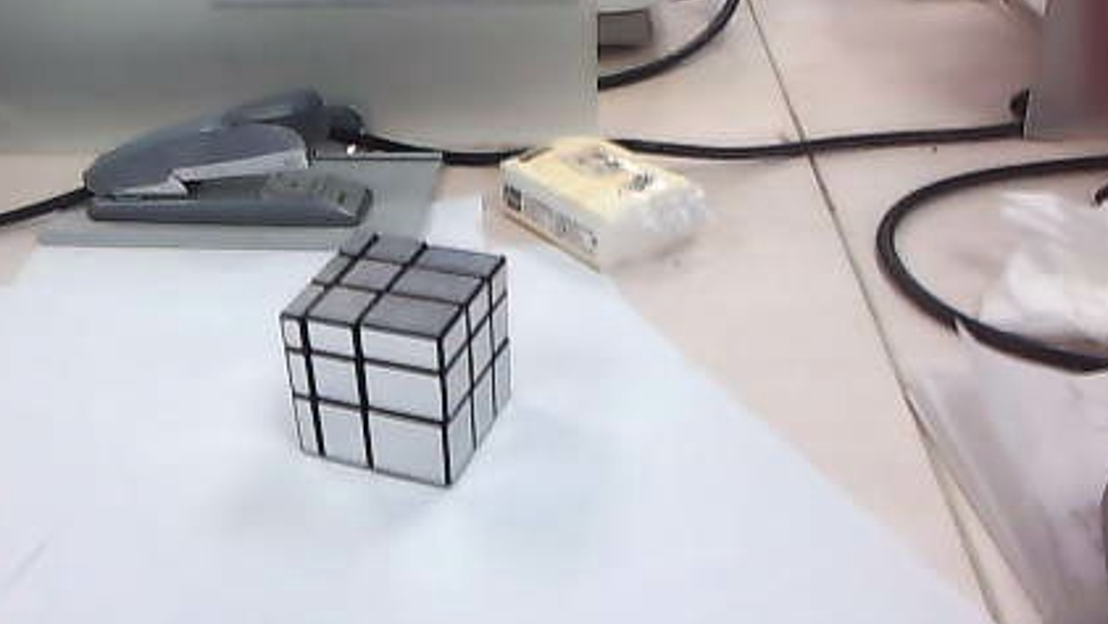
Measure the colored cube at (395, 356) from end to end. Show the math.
Real span ≈ 7.7 cm
Endpoints: (374, 466), (417, 244)
Span in pixels = sqrt((417 - 374)^2 + (466 - 244)^2) = 226 px
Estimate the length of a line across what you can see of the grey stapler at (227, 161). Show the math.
Real span ≈ 5.2 cm
Endpoints: (227, 111), (227, 222)
Span in pixels = 222 - 111 = 111 px
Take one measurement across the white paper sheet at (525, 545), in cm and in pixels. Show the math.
Real span ≈ 25.5 cm
Endpoints: (59, 545), (893, 545)
Span in pixels = 893 - 59 = 834 px
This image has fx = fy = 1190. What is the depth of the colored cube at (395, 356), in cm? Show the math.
Distance = focal length * real span / span in pixels = 1190 * 7.7 / 226 = 40.5 cm
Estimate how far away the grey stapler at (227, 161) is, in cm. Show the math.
Distance = focal length * real span / span in pixels = 1190 * 5.2 / 111 = 55.7 cm
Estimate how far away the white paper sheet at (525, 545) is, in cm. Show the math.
Distance = focal length * real span / span in pixels = 1190 * 25.5 / 834 = 36.4 cm
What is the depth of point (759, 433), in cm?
40.4
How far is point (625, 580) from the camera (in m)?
0.349
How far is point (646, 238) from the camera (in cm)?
50.4
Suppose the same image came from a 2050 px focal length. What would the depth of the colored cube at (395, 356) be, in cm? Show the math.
Distance = focal length * real span / span in pixels = 2050 * 7.7 / 226 = 69.8 cm
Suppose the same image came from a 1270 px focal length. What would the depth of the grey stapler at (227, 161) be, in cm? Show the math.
Distance = focal length * real span / span in pixels = 1270 * 5.2 / 111 = 59.5 cm
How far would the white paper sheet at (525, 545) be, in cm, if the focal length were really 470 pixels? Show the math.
Distance = focal length * real span / span in pixels = 470 * 25.5 / 834 = 14.4 cm
